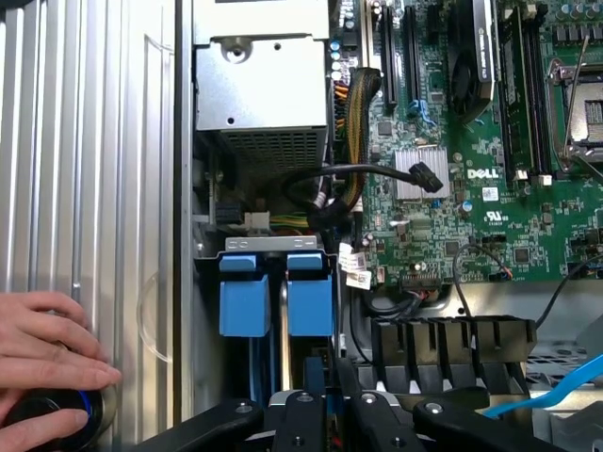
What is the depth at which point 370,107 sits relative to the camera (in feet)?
1.087

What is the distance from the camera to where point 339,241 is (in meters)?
0.273

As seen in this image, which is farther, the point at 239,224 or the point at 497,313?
the point at 497,313

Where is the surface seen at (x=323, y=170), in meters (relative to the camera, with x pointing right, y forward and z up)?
(0.015, 0.244, 0.039)

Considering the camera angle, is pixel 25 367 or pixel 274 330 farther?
pixel 25 367

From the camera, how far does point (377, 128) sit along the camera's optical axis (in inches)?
12.96

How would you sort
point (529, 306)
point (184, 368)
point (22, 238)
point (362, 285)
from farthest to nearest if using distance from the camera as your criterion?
point (22, 238) → point (529, 306) → point (362, 285) → point (184, 368)

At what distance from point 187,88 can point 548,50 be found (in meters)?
0.333

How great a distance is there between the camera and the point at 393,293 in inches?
12.68

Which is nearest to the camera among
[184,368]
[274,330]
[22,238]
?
[184,368]

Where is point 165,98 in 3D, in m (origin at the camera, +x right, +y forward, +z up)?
(-0.133, 0.363, 0.130)

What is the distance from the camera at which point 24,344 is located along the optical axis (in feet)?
0.922

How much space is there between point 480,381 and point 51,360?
1.039 ft

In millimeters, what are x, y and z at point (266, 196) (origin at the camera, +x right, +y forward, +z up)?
(-29, 313, 29)

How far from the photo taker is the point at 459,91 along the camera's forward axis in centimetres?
29.3

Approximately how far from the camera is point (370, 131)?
329 mm

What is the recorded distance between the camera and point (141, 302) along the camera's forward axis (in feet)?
1.129

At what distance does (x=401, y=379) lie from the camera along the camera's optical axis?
0.232 m

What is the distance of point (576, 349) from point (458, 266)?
0.423 ft

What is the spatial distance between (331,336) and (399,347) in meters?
0.079

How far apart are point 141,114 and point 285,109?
243 mm

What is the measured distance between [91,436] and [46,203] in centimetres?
21.7

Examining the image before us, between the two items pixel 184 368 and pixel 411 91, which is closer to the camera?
pixel 184 368
